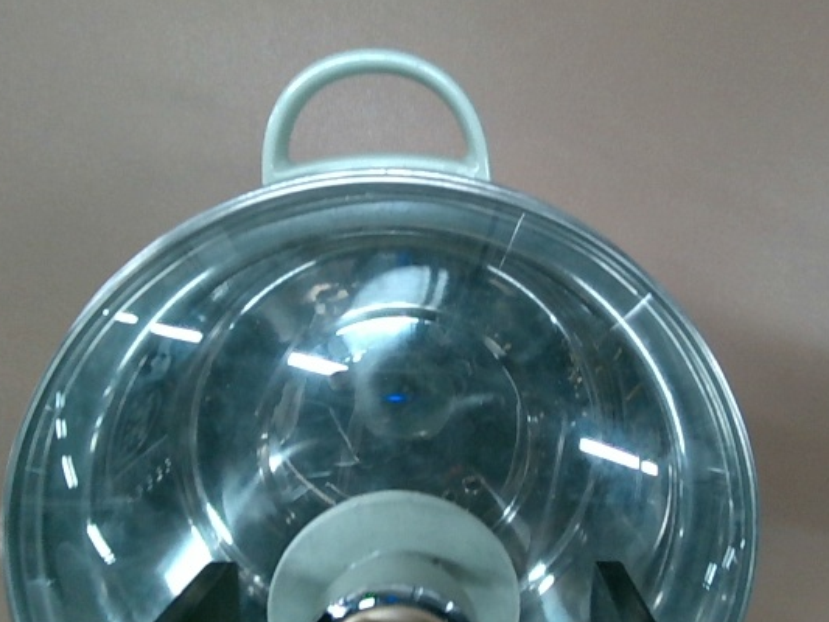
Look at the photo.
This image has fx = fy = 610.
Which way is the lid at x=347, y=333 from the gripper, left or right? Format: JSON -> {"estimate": "left"}
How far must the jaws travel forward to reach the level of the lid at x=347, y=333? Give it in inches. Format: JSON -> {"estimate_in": 0.9}
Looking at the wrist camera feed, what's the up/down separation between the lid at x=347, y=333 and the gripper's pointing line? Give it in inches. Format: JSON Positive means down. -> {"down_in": -2.5}
